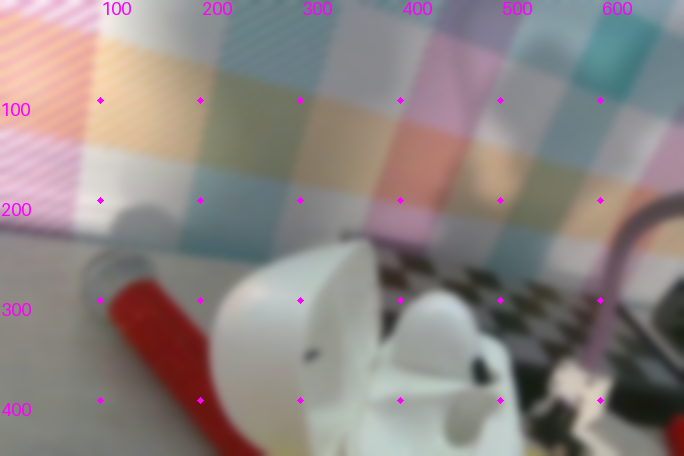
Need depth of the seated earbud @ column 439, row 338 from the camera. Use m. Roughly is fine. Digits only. 0.08
